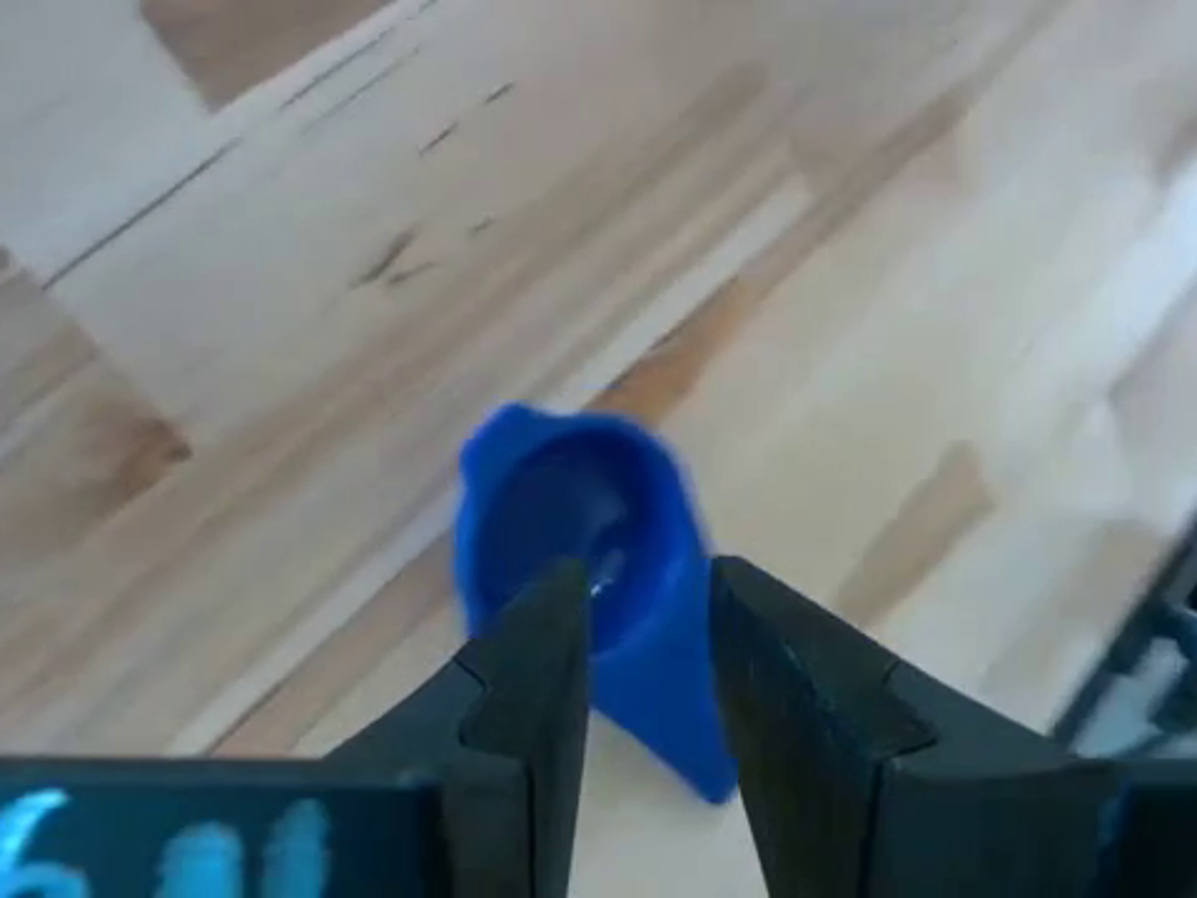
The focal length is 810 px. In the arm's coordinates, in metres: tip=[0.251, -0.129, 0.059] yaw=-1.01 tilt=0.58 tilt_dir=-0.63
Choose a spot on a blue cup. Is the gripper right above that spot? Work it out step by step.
Blue cup: pixel (574, 495)
Where the gripper would land: (486, 519)
Error right in the image ≈ 0.024 m
Error up in the image ≈ 0.001 m
Image right, in the arm's axes = (cos(yaw), sin(yaw)) = (cos(-1.01), sin(-1.01)) = (0.532, -0.847)
Image up, in the arm's axes = (-sin(yaw), cos(yaw)) = (0.847, 0.532)
Move = error right × image right + error up × image up = 0.024 × (0.532, -0.847) + 0.001 × (0.847, 0.532) = (0.014, -0.020) m
Target = tip + move = (0.251, -0.129) + (0.014, -0.020) = (0.265, -0.149) m
Distance to move = √(0.014² + (-0.020)²) = 0.024 m
Lined up (within 0.02 m)? 0.024 ≥ 0.02, so no
